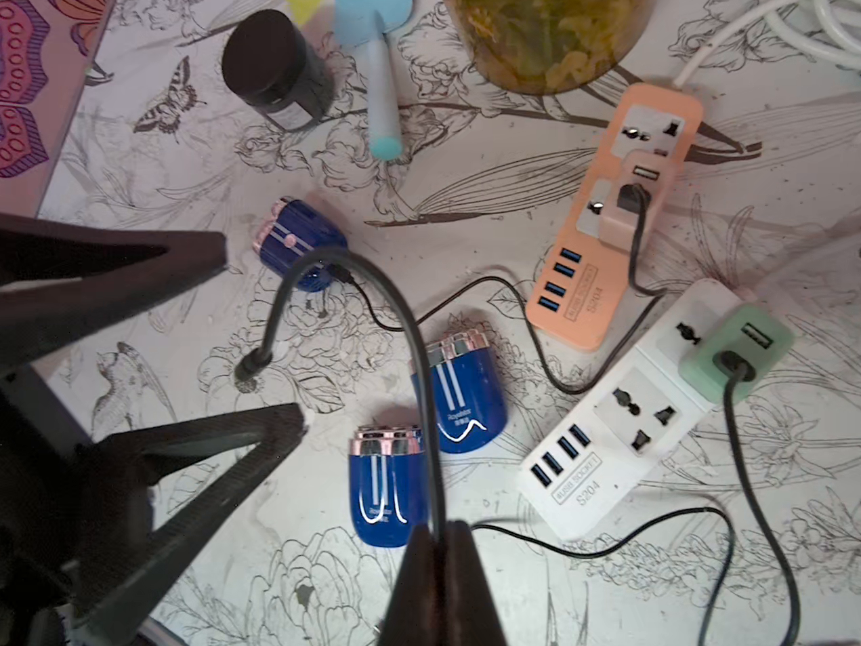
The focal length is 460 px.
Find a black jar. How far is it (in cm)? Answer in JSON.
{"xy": [276, 72], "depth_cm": 34.6}
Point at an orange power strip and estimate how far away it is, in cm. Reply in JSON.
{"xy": [646, 135], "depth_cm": 28.3}
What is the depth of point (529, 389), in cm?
30.7
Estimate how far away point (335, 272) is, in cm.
35.1
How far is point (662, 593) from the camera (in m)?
0.26
